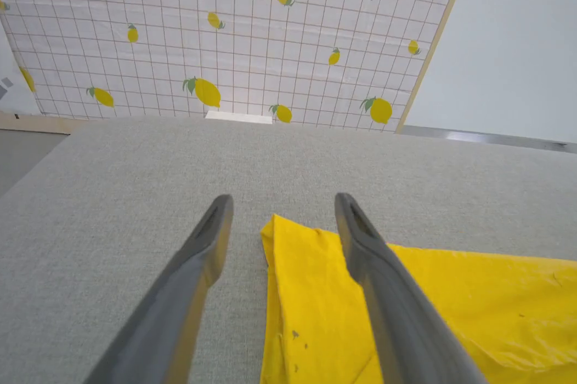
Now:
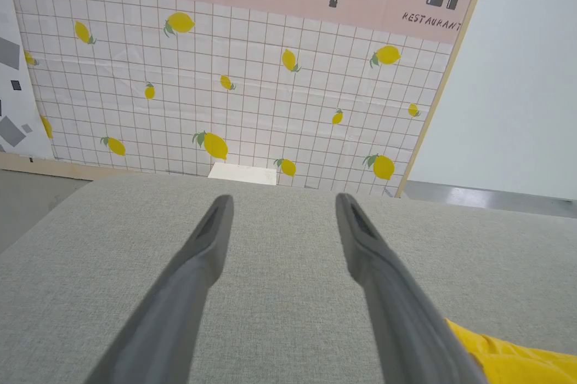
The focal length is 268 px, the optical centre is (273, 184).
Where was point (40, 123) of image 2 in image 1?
[20, 76]
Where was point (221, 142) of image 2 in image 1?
[213, 89]
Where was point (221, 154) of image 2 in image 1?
[214, 101]
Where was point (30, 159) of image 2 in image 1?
[16, 116]
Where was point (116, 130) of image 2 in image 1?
[101, 79]
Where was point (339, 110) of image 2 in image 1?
[336, 49]
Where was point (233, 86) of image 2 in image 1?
[222, 24]
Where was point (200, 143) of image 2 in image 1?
[191, 90]
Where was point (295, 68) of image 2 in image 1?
[289, 2]
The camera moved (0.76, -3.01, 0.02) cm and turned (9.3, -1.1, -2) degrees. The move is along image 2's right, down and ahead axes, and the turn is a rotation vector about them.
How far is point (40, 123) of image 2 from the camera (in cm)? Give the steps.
In image 1: (20, 76)
Lens distortion: too large to triangulate
Depth ≈ 87.2 cm
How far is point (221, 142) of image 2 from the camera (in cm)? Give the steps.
In image 1: (213, 89)
Lens distortion: small
With the camera's turn undone = (213, 89) rotated by (-9.3, 1.1, 2) degrees = (223, 134)
Shift in y = 134 - 142 = -8 px, too small to triangulate
Depth ≈ 90.8 cm
